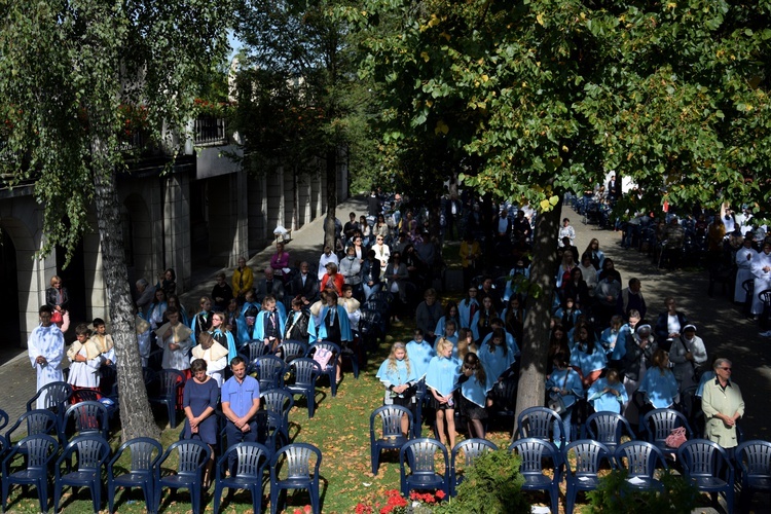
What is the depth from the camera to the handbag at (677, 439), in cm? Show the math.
Edges: (676, 427), (676, 448)
True span parallel to the image plane ≈ 26.2 cm
Apparent span = 448 - 427 = 21 px
Focal length ≈ 940 px
Distance from the camera = focal length · true span / apparent span = 940 · 26.2 / 21 = 1172.8 cm
